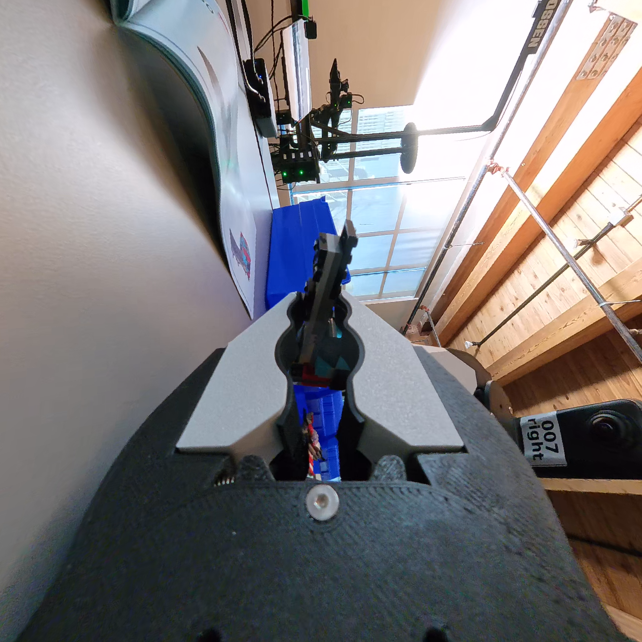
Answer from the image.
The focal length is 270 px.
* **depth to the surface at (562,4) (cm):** 174.6
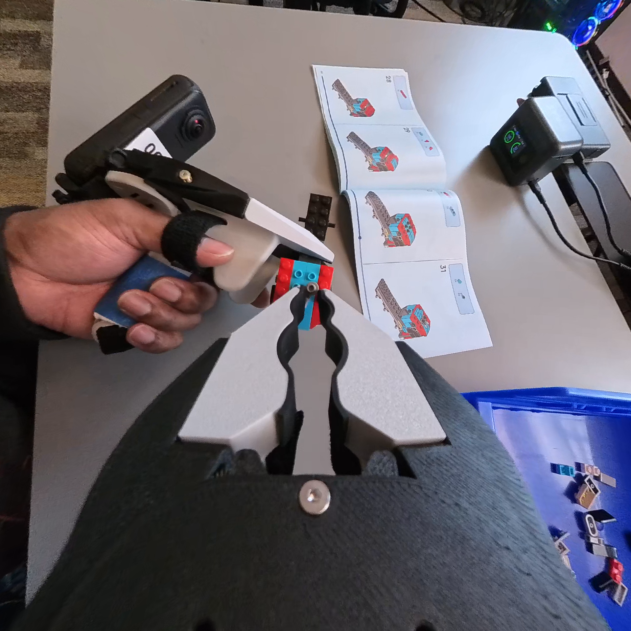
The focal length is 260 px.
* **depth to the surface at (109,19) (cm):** 30.7
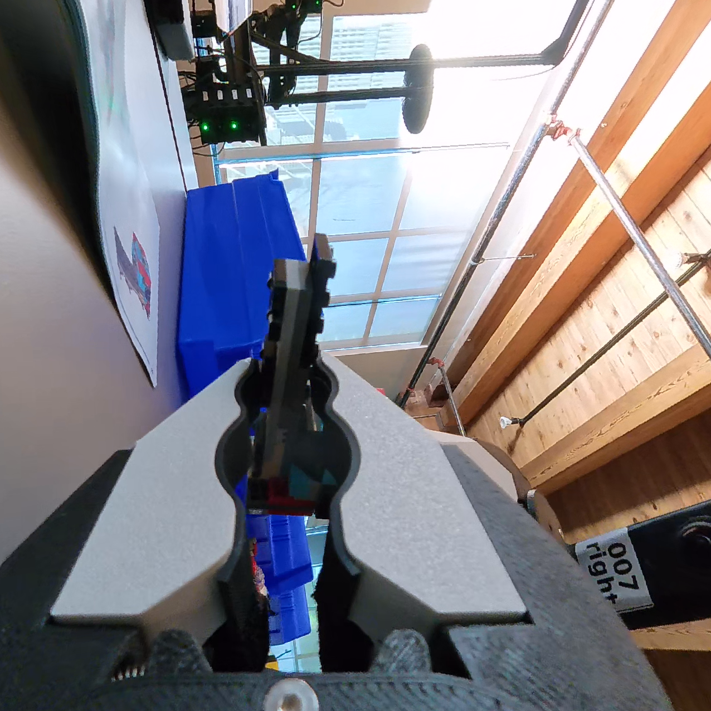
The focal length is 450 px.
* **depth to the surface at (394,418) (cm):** 10.5
